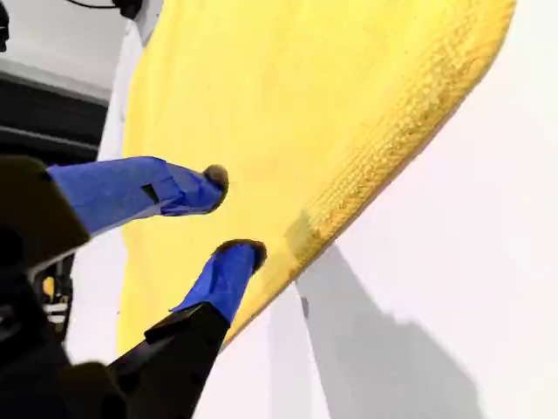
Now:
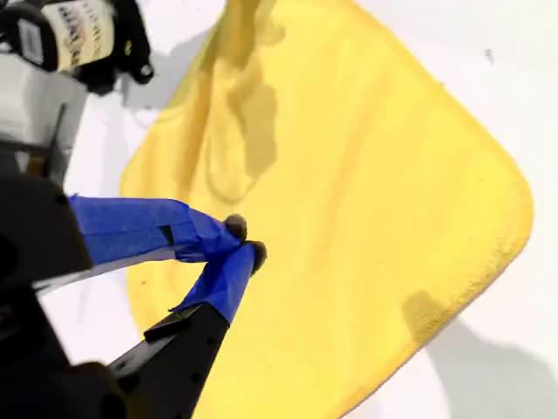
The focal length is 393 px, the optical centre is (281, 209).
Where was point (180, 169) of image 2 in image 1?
[161, 69]
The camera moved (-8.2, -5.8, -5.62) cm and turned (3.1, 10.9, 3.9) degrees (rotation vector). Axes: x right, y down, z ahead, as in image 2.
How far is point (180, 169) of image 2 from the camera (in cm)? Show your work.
Same point in image 1: (161, 69)
Lens distortion: small
With the camera's turn undone = (161, 69) rotated by (-3.1, -10.9, -3.9) degrees = (67, 94)
Shift in x = 67 - 180 = -113 px
Pixels from centre = 67 - 281 = -214 px
Depth = (focal length × move right - pixels from centre × move ahead) / shift = (393 × (-8.2) - (-214) × (-5.62)) / (-113) = (-3222.6 - 1202.68) / (-113) = -4425.28 / (-113) = 39.2 cm
